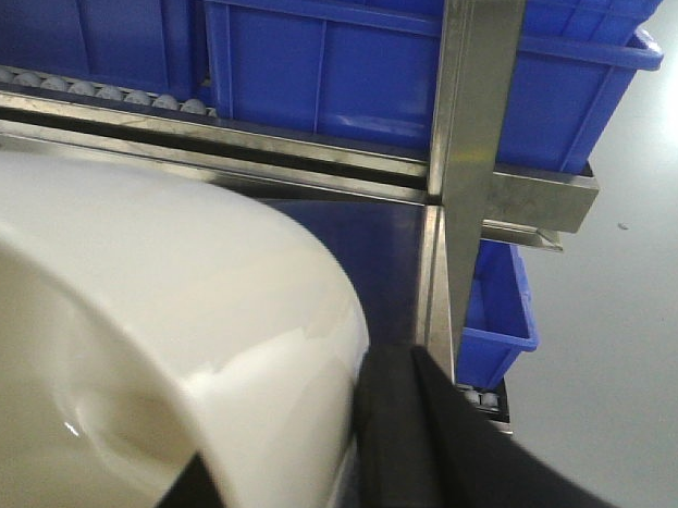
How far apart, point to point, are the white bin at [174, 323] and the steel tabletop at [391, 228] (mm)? 478
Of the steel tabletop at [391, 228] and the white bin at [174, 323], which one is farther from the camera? steel tabletop
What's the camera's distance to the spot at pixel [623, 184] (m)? 1.754
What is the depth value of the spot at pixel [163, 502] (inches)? 2.9
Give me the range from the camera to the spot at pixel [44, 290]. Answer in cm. 15.0
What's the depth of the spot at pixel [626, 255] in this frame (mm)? 1512
